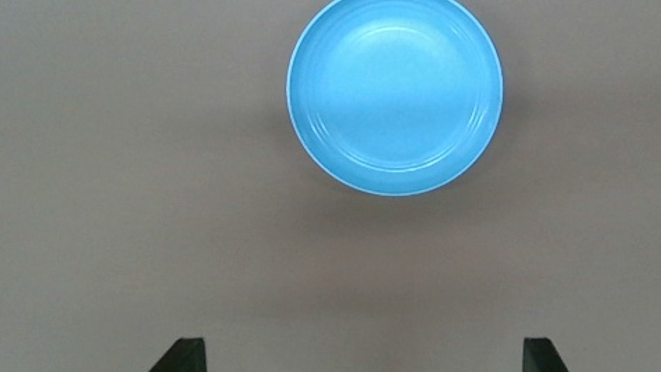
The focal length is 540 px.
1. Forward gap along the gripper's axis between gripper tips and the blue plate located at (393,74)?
around 35.1 centimetres
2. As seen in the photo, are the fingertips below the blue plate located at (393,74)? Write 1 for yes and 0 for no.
1
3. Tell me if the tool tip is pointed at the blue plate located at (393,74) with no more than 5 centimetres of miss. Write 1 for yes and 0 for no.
0
